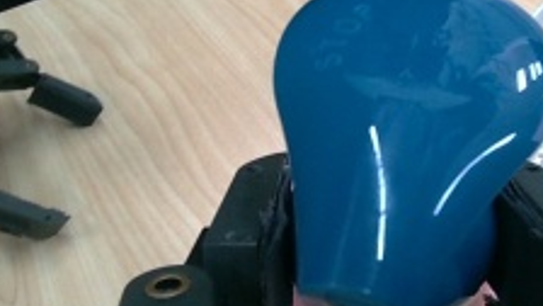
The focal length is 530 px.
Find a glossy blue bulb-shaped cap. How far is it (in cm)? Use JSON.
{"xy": [418, 71], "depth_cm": 7.5}
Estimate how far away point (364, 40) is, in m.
0.078
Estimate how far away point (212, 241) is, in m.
0.074
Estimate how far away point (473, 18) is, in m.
0.080
